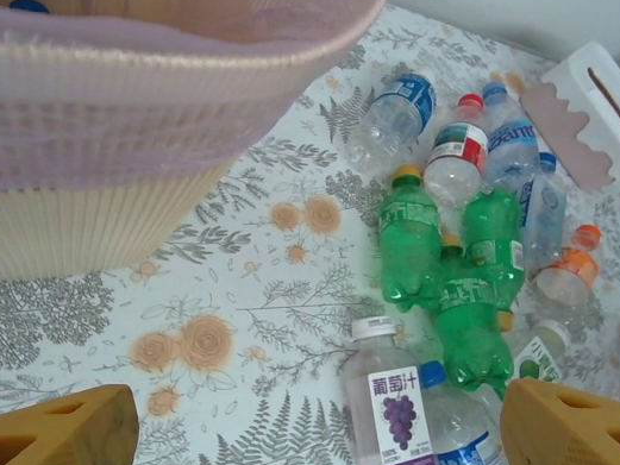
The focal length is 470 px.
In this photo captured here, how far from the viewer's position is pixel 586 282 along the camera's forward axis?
538 millimetres

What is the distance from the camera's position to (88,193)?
0.184 m

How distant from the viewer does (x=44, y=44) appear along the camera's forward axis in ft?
0.321

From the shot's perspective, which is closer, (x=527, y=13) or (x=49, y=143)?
(x=49, y=143)

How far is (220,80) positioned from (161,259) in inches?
11.64

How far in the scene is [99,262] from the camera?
0.330 m

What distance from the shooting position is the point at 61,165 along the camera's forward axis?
0.152m

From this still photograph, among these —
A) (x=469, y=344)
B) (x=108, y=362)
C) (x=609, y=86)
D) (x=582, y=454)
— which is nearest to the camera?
(x=582, y=454)

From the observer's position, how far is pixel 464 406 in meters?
0.429

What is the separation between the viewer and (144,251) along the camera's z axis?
346mm

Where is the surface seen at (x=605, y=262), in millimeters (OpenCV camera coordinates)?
(423, 43, 667)

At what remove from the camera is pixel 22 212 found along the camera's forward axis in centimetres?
19.3

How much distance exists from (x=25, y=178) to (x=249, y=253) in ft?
0.914

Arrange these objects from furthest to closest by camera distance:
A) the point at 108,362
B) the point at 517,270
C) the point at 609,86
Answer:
the point at 609,86
the point at 517,270
the point at 108,362

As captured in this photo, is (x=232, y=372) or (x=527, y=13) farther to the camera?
(x=527, y=13)

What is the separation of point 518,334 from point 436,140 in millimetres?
234

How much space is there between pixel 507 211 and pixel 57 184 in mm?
475

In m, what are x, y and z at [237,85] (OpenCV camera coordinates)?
(-0.020, -0.040, 0.126)

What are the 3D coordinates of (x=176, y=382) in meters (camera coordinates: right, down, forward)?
(-0.105, 0.118, 0.369)

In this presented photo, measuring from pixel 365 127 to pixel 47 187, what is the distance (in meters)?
0.362

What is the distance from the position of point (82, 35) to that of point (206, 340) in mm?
320

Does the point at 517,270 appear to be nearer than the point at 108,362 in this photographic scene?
No

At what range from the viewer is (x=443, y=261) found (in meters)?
0.491
